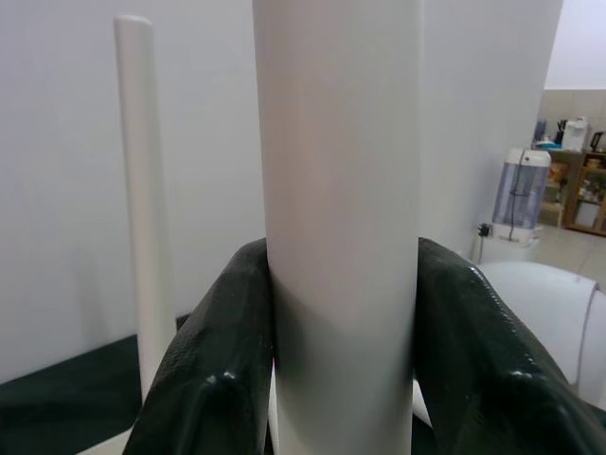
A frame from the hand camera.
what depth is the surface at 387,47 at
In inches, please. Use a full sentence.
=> The estimated depth of the surface at 387,47 from the camera is 2.6 inches.
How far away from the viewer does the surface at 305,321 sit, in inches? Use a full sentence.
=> The distance from the camera to the surface at 305,321 is 2.9 inches.
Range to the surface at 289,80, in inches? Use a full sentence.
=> The camera's distance to the surface at 289,80 comes out to 2.6 inches.
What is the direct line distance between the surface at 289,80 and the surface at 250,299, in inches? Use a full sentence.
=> The surface at 289,80 and the surface at 250,299 sit about 1.5 inches from each other.
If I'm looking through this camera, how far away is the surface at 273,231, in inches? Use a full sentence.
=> Looking through the camera, the surface at 273,231 is about 3.0 inches away.
